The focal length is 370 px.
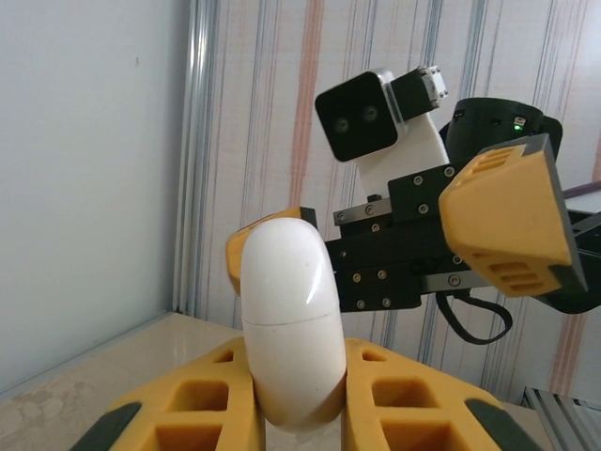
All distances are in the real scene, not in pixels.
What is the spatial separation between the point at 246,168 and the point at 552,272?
28.66 inches

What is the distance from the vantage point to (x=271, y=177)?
783 millimetres

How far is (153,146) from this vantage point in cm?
80.3

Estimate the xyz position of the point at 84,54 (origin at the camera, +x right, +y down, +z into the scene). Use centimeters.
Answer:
(-36.1, -28.7, 61.5)

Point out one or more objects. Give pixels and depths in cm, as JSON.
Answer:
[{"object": "white case", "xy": [290, 319], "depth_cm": 6.7}]

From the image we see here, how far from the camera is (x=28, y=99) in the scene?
1.785 ft

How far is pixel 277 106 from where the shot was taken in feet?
2.508

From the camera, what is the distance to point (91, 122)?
649 mm

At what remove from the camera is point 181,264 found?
2.825 ft

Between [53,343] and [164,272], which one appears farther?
[164,272]

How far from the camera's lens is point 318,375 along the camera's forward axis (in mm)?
67

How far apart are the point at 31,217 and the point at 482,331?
0.796 meters

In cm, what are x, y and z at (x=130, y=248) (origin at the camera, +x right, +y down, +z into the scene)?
(-35.9, 5.5, 78.5)

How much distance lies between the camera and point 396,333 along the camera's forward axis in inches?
28.42

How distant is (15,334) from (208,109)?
0.555 metres

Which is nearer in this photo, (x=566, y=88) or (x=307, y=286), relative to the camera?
(x=307, y=286)

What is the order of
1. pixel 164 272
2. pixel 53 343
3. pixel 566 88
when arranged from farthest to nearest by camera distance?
pixel 164 272 → pixel 53 343 → pixel 566 88

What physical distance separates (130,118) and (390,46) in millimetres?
526
